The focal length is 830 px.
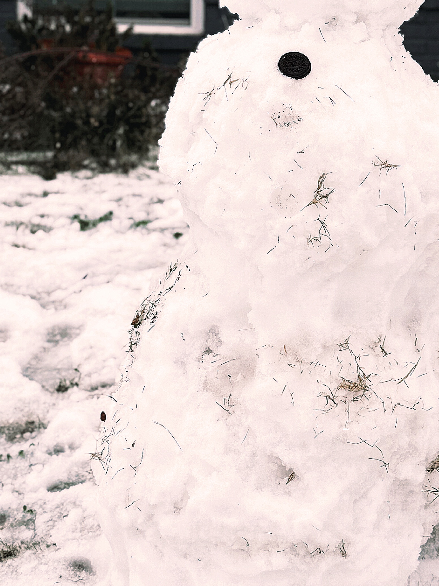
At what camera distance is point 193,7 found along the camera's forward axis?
583cm

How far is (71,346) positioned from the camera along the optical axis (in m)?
2.59

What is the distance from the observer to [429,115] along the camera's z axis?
137cm

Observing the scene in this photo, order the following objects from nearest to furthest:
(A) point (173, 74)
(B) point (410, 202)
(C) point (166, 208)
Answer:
1. (B) point (410, 202)
2. (C) point (166, 208)
3. (A) point (173, 74)

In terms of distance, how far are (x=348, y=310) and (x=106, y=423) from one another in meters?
0.53

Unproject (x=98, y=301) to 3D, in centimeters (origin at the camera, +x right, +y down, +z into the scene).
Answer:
(-40, 2, 288)

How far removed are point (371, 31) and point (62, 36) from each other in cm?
387

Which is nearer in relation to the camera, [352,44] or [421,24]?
[352,44]

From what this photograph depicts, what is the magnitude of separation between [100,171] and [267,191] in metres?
3.15

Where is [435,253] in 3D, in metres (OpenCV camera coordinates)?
(0.37, -0.07, 1.39)

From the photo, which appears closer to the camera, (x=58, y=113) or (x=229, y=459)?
(x=229, y=459)

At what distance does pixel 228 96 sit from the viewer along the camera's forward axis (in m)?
1.30

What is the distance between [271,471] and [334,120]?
1.88 ft

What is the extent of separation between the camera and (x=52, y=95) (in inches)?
180

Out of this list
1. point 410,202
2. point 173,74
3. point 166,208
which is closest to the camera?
point 410,202

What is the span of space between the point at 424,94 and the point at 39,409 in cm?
135

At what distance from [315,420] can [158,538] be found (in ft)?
1.08

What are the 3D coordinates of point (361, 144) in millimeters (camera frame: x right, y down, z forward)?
(217, -227, 1255)

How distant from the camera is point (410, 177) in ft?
4.21

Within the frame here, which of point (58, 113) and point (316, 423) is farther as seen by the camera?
point (58, 113)

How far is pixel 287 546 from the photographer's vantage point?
1.36 m

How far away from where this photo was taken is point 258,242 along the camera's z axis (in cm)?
130

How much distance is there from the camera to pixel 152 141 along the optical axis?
447 centimetres
